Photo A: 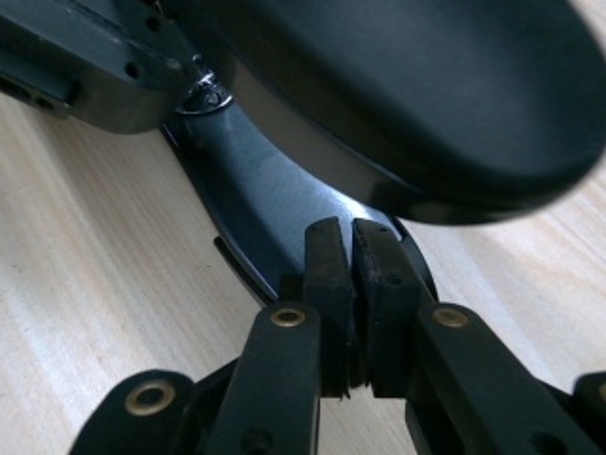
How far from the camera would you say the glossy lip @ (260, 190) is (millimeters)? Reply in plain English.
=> The glossy lip @ (260, 190) appears at a camera distance of 132 millimeters.
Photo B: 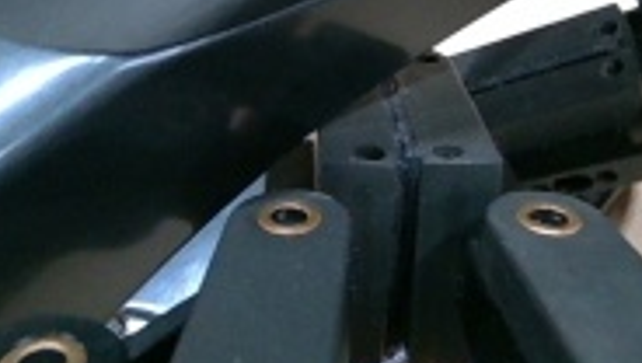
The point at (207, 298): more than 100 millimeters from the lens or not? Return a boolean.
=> false
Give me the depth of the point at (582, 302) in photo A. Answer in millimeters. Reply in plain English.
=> Measured from the camera, the point at (582, 302) in photo A is 138 millimeters away.
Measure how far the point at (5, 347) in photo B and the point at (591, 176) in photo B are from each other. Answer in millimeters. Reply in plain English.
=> Straight-line distance, the point at (5, 347) in photo B to the point at (591, 176) in photo B: 81 millimeters.
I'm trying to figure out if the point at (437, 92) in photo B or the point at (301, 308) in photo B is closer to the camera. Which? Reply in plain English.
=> Between the point at (437, 92) in photo B and the point at (301, 308) in photo B, the one closer to the camera is the point at (301, 308) in photo B.
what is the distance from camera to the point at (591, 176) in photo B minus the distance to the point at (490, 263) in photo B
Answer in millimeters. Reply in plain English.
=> With the point at (490, 263) in photo B set to zero depth, the point at (591, 176) in photo B sits at 34 millimeters.
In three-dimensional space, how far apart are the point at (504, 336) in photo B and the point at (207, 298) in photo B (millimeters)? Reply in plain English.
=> The point at (504, 336) in photo B and the point at (207, 298) in photo B sit about 30 millimeters from each other.
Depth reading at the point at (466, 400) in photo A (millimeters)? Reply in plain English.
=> From the lens, the point at (466, 400) in photo A is about 49 millimeters away.
